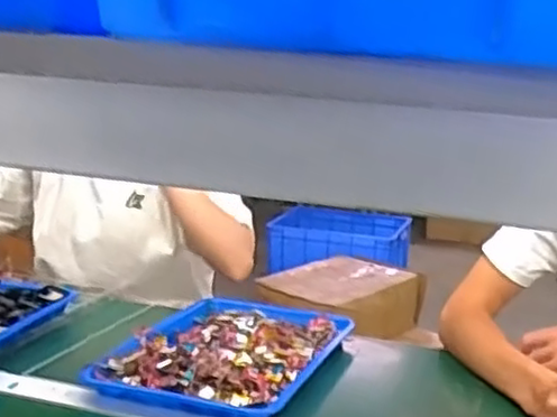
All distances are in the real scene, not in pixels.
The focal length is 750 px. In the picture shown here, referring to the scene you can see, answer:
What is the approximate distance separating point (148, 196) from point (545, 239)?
644 millimetres

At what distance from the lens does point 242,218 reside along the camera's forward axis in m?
1.255

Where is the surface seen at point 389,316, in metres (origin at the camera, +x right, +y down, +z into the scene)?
(0.379, 0.372, 2.536)

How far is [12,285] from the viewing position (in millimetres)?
1110

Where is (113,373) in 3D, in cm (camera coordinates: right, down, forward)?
(-18.7, 19.2, 89.0)

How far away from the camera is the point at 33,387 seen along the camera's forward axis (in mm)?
903

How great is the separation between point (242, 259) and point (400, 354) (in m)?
0.299

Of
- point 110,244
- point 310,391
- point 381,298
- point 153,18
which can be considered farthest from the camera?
point 381,298

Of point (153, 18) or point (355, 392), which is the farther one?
point (355, 392)

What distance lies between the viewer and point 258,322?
1.032 metres

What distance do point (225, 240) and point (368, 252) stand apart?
67.13 inches

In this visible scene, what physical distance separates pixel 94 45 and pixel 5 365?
0.773 metres

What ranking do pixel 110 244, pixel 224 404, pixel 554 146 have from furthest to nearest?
pixel 110 244
pixel 224 404
pixel 554 146

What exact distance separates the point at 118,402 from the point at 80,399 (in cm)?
4.6

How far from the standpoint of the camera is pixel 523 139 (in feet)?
0.839

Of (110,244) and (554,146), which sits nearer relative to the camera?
(554,146)

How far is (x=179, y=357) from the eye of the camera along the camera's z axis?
89.9cm

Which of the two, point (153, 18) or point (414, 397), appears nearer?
point (153, 18)

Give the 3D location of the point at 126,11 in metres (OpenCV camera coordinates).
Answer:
(-0.055, -0.072, 0.292)

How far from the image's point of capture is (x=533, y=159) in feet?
0.838

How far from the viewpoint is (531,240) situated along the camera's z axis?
38.98 inches

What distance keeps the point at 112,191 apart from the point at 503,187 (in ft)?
3.560

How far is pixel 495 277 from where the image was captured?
0.988 meters
